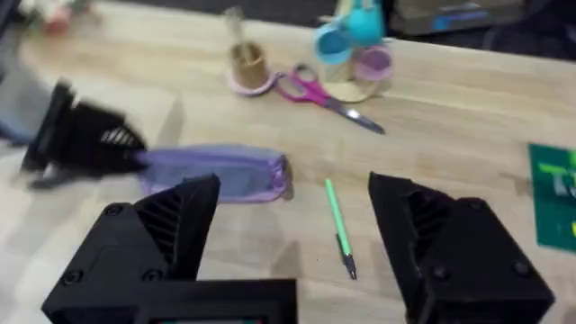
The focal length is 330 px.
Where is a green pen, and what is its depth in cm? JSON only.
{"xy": [339, 224], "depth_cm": 47.0}
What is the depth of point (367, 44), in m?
0.426
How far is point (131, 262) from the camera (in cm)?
11.3
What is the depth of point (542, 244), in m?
0.462
